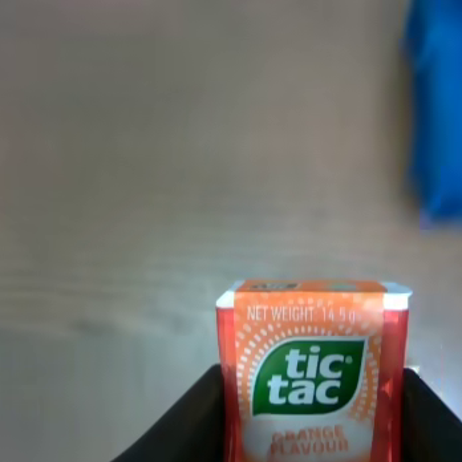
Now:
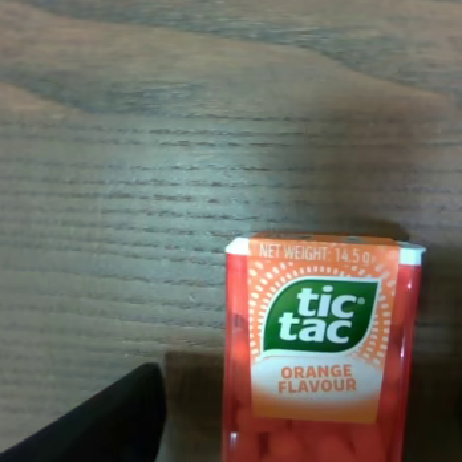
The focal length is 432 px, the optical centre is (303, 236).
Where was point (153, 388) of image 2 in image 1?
on the gripper
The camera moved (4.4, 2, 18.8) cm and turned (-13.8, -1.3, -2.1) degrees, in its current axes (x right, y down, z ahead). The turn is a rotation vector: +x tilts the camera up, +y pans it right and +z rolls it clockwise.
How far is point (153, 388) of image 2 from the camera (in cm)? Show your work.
In image 1: it moves with the camera, so can't triangulate
Depth by eye: about 8.4 cm
